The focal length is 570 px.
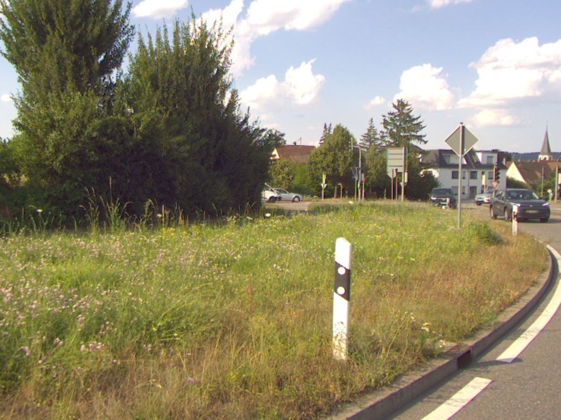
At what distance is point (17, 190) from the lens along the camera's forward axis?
1484 centimetres

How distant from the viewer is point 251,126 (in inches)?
975

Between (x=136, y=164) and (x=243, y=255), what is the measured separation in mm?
10769

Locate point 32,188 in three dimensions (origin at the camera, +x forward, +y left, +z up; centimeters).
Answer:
(1502, 697, 56)

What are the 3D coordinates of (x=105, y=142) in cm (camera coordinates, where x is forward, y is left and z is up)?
(1589, 508, 190)

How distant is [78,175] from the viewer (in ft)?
50.6

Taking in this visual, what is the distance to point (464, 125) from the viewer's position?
50.7 feet

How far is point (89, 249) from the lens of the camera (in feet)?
25.5

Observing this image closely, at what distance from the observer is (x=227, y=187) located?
79.2 feet

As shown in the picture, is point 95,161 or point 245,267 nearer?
point 245,267

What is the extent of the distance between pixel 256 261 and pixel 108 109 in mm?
12159

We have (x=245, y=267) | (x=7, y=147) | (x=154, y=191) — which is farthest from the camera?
(x=154, y=191)

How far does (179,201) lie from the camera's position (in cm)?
2071

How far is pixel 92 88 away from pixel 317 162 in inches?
2523

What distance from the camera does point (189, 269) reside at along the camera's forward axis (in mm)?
6443

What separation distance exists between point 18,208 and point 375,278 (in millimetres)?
10583

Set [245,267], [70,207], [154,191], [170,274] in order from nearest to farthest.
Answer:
[170,274] < [245,267] < [70,207] < [154,191]

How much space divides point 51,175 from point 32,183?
1.07 metres

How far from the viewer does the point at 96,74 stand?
1924 centimetres

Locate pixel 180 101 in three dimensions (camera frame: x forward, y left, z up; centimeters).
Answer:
(2495, 449, 471)

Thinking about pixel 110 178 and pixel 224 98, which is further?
pixel 224 98

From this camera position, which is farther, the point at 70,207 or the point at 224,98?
the point at 224,98

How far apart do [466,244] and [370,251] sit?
3.58 metres
